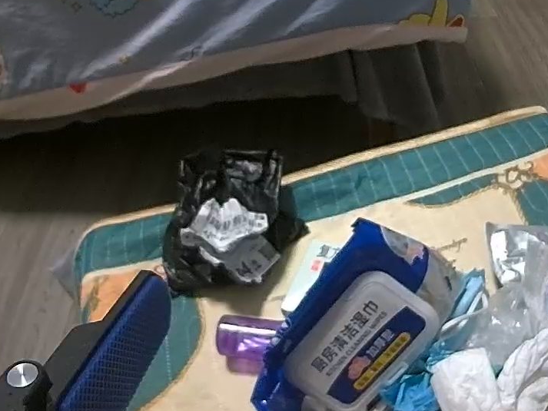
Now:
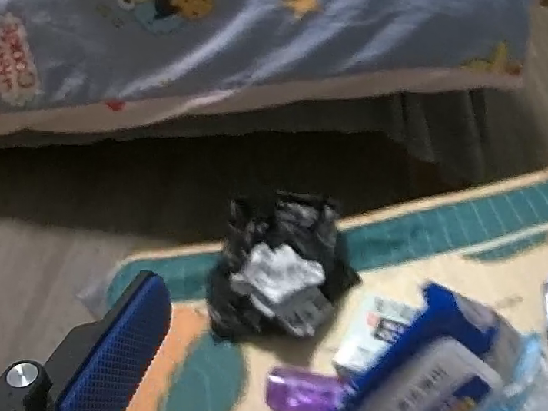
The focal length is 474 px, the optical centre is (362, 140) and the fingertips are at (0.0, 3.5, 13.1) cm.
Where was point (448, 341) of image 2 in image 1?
[378, 275]
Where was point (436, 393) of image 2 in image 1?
[370, 328]
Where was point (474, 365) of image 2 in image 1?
[406, 298]
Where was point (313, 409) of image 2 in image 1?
[261, 353]
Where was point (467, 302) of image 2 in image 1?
[396, 235]
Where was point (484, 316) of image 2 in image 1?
[412, 248]
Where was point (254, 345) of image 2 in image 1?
[207, 297]
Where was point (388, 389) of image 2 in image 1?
[325, 327]
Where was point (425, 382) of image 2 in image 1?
[359, 317]
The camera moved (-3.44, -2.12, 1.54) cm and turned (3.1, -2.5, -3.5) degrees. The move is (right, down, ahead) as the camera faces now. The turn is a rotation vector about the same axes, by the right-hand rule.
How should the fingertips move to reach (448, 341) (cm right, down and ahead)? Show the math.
Same point in image 1: (378, 275)
Lens distortion: too large to triangulate
Estimated depth ≈ 25.4 cm
Right of the camera ≈ 5.0 cm
Down from the camera ≈ 11.6 cm
From the fingertips = (right, down, depth) - fingertips = (5.0, 11.6, 25.4) - (0.0, 3.5, 13.1) = (5.0, 8.1, 12.3) cm
Between the fingers? no
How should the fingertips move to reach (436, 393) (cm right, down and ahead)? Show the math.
Same point in image 1: (370, 328)
Lens distortion: too large to triangulate
Estimated depth ≈ 25.0 cm
Right of the camera ≈ 4.4 cm
Down from the camera ≈ 15.0 cm
From the fingertips = (right, down, depth) - fingertips = (4.4, 15.0, 25.0) - (0.0, 3.5, 13.1) = (4.4, 11.5, 11.9) cm
Between the fingers? no
